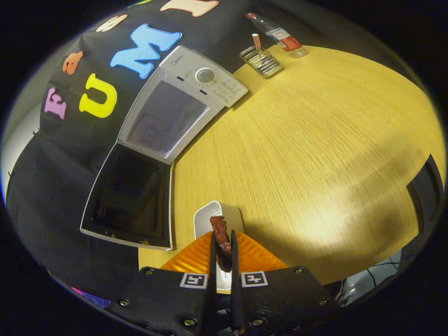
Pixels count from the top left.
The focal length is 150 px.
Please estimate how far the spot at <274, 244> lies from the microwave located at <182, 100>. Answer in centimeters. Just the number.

42.5

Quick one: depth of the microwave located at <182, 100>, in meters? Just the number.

0.374

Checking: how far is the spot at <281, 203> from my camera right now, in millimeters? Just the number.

182

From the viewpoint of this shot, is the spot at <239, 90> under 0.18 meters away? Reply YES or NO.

NO.

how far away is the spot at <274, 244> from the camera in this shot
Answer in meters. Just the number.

0.162

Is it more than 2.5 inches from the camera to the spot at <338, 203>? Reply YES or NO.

YES.

